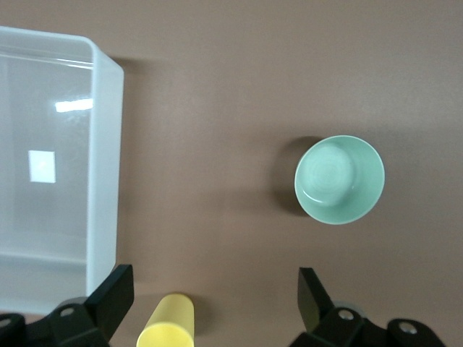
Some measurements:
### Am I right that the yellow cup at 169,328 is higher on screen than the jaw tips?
no

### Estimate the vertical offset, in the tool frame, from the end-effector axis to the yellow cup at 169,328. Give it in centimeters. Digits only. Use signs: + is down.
+17.5

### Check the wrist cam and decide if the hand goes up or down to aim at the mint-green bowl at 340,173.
up

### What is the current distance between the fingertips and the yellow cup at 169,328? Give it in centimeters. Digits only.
29.2

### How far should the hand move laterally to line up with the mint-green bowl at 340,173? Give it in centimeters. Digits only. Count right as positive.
+16.6

